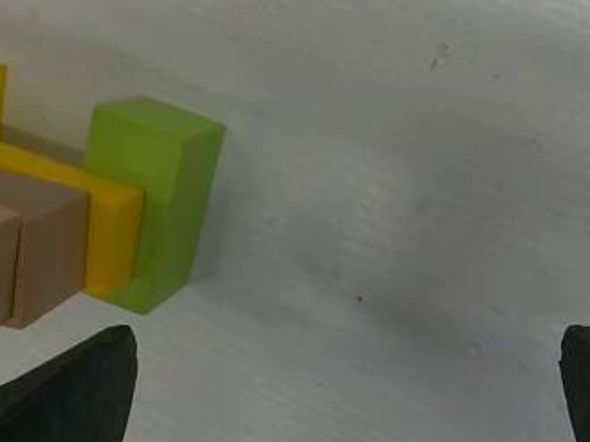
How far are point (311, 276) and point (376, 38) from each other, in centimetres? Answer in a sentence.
They're about 6.5 cm apart.
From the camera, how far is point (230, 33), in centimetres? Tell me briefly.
Depth: 18.4 cm.
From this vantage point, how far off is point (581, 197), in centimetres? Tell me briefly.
Roughly 16.9 cm.
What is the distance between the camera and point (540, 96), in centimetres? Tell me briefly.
Roughly 16.6 cm.
